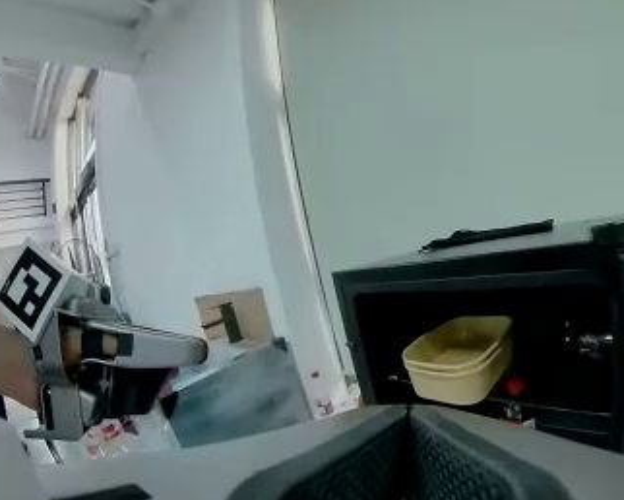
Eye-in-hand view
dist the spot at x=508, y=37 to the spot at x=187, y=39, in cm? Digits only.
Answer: 167.4
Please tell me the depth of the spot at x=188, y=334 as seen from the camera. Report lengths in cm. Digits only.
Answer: 178.3
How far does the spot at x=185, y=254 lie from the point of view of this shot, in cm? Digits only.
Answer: 166.2
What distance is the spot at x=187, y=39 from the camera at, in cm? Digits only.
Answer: 154.5
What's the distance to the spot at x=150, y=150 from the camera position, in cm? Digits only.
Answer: 187.0
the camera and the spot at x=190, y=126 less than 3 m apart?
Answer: yes
